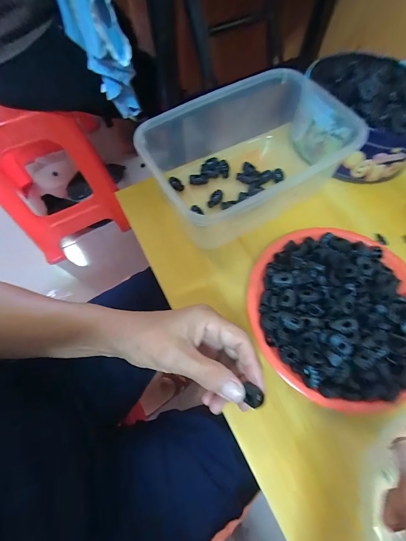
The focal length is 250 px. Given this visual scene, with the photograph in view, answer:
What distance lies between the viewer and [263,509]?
0.672 metres

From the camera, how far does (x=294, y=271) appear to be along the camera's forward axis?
0.279 meters

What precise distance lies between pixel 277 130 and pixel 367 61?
149mm

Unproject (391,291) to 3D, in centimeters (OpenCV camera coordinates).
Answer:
(20.1, 2.3, 26.9)

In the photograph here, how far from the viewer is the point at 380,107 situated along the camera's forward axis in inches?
13.21

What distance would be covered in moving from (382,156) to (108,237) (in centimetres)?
85.3

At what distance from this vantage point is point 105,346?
23.6cm

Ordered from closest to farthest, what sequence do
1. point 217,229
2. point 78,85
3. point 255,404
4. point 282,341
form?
point 255,404
point 282,341
point 217,229
point 78,85

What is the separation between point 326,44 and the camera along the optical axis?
0.522 meters

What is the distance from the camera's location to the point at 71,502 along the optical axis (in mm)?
298

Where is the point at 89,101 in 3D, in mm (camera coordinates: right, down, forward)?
(-323, -481, 717)

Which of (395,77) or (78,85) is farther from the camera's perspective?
(78,85)

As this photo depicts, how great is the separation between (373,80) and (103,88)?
441mm

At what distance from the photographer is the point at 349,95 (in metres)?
0.336

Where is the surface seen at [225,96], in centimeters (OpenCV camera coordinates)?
(2.9, -22.5, 32.5)

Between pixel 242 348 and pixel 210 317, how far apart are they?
0.037 m

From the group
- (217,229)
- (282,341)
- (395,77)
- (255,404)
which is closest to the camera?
(255,404)

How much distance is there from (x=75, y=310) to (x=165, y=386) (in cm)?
48.4

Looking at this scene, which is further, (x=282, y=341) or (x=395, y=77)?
(x=395, y=77)

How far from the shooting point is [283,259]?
0.290m

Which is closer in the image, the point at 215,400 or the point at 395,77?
the point at 215,400

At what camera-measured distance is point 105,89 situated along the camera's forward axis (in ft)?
1.539

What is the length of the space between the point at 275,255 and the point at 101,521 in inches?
14.75
